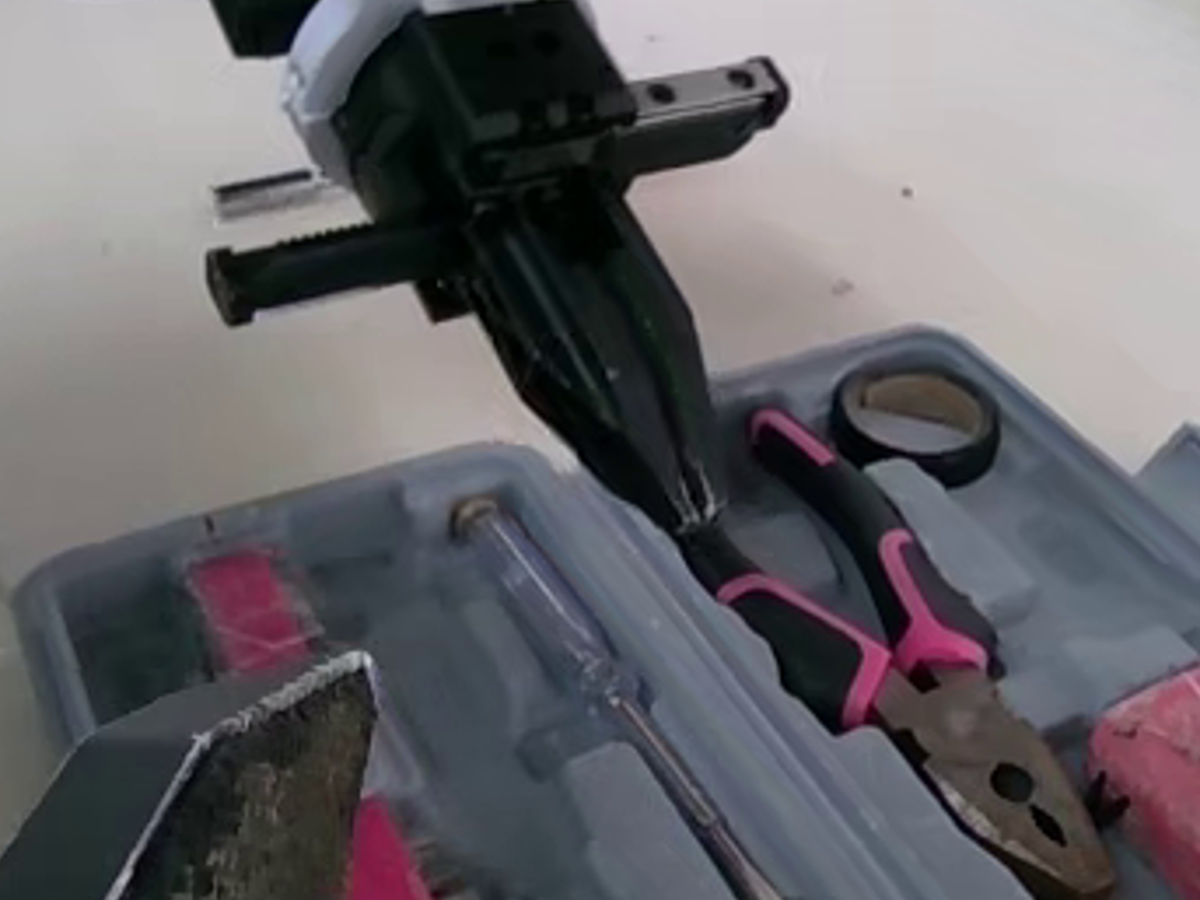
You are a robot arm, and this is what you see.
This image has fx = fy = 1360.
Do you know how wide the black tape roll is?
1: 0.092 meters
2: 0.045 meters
2
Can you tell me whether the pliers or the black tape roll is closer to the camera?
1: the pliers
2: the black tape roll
1
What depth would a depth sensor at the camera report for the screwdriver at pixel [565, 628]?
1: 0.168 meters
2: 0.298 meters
2
